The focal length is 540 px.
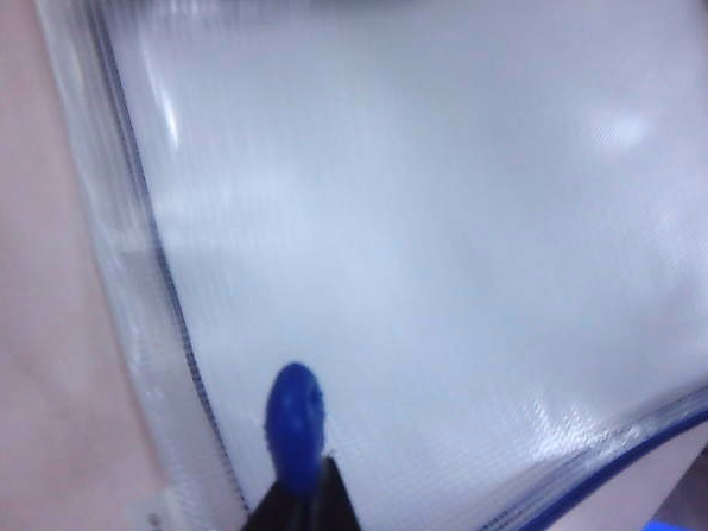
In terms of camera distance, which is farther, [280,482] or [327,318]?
[327,318]

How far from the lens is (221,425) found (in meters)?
0.195

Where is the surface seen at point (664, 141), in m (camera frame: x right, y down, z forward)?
(0.162, -0.064, 0.279)

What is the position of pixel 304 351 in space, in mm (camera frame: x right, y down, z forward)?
(-19, 33, 207)

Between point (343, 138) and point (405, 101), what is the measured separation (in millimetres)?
33

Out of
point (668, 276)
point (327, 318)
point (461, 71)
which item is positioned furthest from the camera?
point (668, 276)

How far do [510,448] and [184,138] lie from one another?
18.5 cm

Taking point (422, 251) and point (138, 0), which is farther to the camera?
point (422, 251)

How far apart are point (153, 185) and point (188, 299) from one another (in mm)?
42

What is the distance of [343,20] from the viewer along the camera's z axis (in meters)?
0.217

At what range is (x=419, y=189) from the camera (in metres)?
0.227

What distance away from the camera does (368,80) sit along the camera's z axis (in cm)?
22.0

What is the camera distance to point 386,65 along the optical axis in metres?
0.223

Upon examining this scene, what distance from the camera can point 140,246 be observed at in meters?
0.189

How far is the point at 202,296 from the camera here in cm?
19.5

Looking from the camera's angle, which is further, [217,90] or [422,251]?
[422,251]

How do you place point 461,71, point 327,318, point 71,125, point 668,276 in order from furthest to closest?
point 668,276
point 461,71
point 327,318
point 71,125

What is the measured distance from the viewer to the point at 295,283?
207 millimetres

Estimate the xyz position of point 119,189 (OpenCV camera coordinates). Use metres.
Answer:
(-0.080, -0.026, 0.187)

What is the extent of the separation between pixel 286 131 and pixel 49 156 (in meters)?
0.081

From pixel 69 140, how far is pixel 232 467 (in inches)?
4.95

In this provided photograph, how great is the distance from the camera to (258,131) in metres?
0.204

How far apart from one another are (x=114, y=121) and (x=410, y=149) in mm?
113
